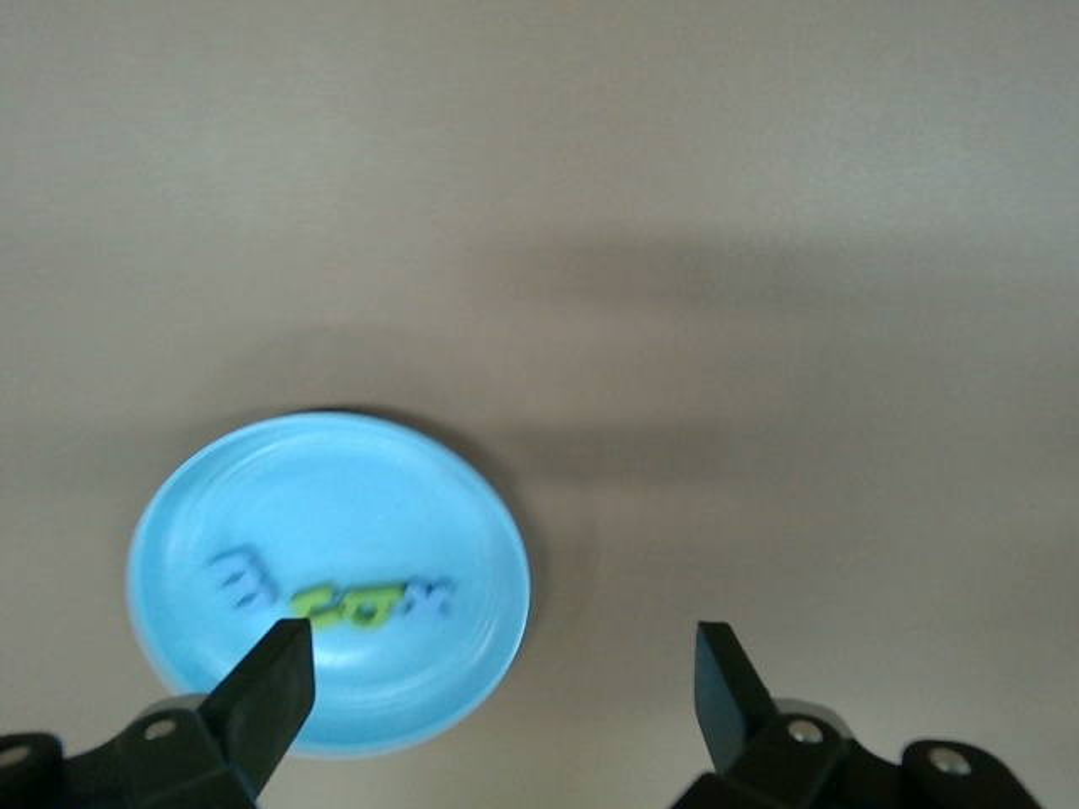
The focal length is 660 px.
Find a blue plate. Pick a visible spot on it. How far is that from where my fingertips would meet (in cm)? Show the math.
Where the fingertips would meet: at (503, 658), depth ≈ 16.4 cm
Blue plate: at (343, 521), depth ≈ 34.4 cm
Forward = object depth - fingertip depth = 34.4 - 16.4 = 18.0 cm
Right of the fingertips ≈ -9.6 cm
Down from the fingertips ≈ -0.4 cm
Distance = √(forward² + right² + down²) = √(18.0² + (-9.6)² + (-0.4)²) = 20.4 cm
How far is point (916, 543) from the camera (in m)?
0.38
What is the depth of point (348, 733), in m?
0.37
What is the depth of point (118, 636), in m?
0.36
